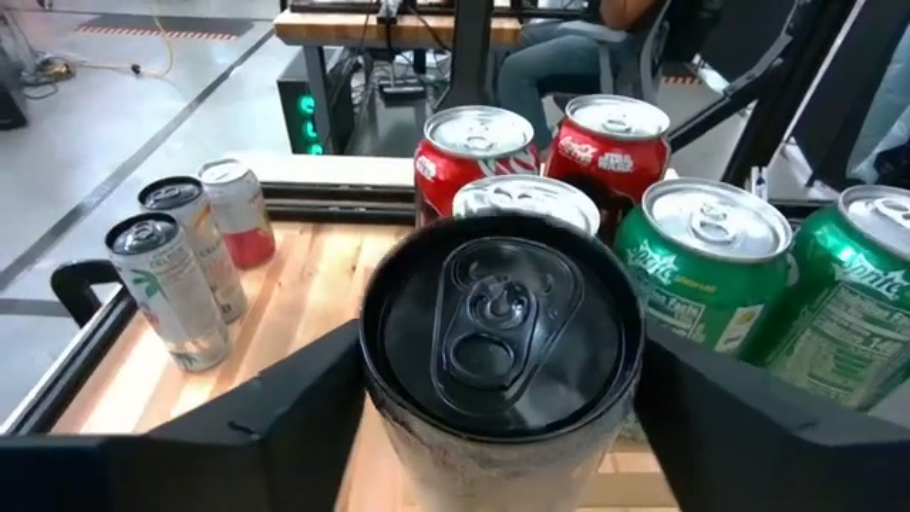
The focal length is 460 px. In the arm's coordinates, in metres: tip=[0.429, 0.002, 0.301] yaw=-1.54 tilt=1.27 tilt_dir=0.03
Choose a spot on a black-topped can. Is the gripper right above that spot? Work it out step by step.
Black-topped can: pixel (504, 329)
Going straight down, the gripper lands at: (500, 340)
Error right in the image ≈ -0.001 m
Error up in the image ≈ -0.012 m (as if seen from straight overhead; perspective puts the point's pixel above the landing spot)
Image right, in the arm's axes = (cos(yaw), sin(yaw)) = (cos(-1.54), sin(-1.54)) = (0.031, -1.000)
Image up, in the arm's axes = (-sin(yaw), cos(yaw)) = (1.000, 0.031)
Move = error right × image right + error up × image up = -0.001 × (0.031, -1.000) + (-0.012) × (1.000, 0.031) = (-0.012, 0.001) m
New position = tip + move = (0.429, 0.002) + (-0.012, 0.001) = (0.417, 0.003) m
Distance to move = √((-0.012)² + 0.001²) = 0.012 m
Lined up (within 0.02 m)? 0.012 < 0.02, so yes
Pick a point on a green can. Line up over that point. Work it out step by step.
Green can: pixel (705, 236)
Going straight down, the gripper lands at: (500, 340)
Error right in the image ≈ 0.082 m
Error up in the image ≈ 0.066 m
Image right, in the arm's axes = (cos(yaw), sin(yaw)) = (cos(-1.54), sin(-1.54)) = (0.031, -1.000)
Image up, in the arm's axes = (-sin(yaw), cos(yaw)) = (1.000, 0.031)
Move = error right × image right + error up × image up = 0.082 × (0.031, -1.000) + 0.066 × (1.000, 0.031) = (0.069, -0.080) m
New position = tip + move = (0.429, 0.002) + (0.069, -0.080) = (0.498, -0.078) m
Distance to move = √(0.069² + (-0.080)²) = 0.106 m
Lined up before moving (within 0.02 m)? 0.106 ≥ 0.02, so no
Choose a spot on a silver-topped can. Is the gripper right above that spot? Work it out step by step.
Silver-topped can: pixel (535, 194)
Going straight down, the gripper lands at: (500, 340)
Error right in the image ≈ 0.020 m
Error up in the image ≈ 0.084 m
Image right, in the arm's axes = (cos(yaw), sin(yaw)) = (cos(-1.54), sin(-1.54)) = (0.031, -1.000)
Image up, in the arm's axes = (-sin(yaw), cos(yaw)) = (1.000, 0.031)
Move = error right × image right + error up × image up = 0.020 × (0.031, -1.000) + 0.084 × (1.000, 0.031) = (0.085, -0.017) m
New position = tip + move = (0.429, 0.002) + (0.085, -0.017) = (0.514, -0.015) m
Distance to move = √(0.085² + (-0.017)²) = 0.087 m
Lined up (within 0.02 m)? 0.087 ≥ 0.02, so no
